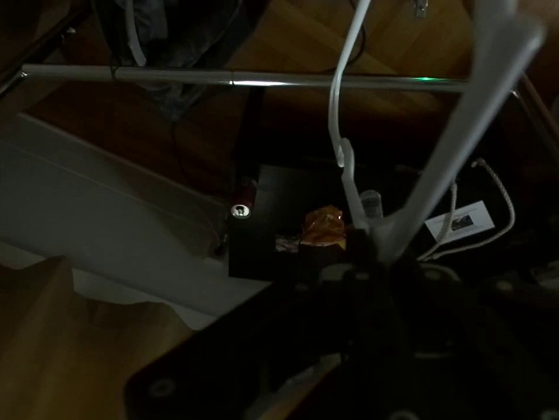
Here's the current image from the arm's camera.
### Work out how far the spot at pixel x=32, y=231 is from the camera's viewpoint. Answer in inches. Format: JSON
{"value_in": 54.2}

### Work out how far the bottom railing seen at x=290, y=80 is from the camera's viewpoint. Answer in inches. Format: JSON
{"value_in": 22.9}

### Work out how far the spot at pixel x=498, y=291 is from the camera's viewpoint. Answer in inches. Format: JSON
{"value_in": 4.6}

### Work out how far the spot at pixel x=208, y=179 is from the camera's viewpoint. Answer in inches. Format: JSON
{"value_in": 72.8}

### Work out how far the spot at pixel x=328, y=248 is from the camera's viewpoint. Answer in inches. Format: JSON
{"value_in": 55.5}

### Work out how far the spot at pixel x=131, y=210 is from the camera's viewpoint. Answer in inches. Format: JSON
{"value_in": 65.0}

